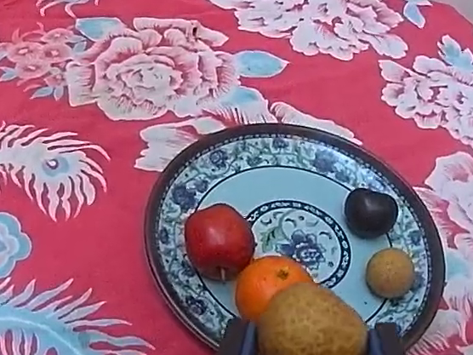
[request] For the dark fruit at (x=368, y=209) to be kept by the crop, which half of the frame should be trimmed off, right or left?
a. right
b. left
[reply] b
[request] Always grabbing the rightmost remaining item in view, which of the red apple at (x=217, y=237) or the dark fruit at (x=368, y=209) gets picked second?
a. the red apple
b. the dark fruit
[reply] a
[request] If the red apple and the brown fruit at (x=311, y=336) were slid sideways until both sat on one line of sight from the camera, which would be hidden behind the other, the red apple or the brown fruit at (x=311, y=336)?
a. the brown fruit
b. the red apple
[reply] b
[request] If the red apple and the brown fruit at (x=311, y=336) were towed in a line straight toward the camera, would the brown fruit at (x=311, y=336) be in front?
a. no
b. yes
[reply] b
[request] If objects are stored in an array ordered by image column, with index 0 at the left, which gets index 0: the brown fruit at (x=311, y=336) or the red apple?
a. the red apple
b. the brown fruit
[reply] a
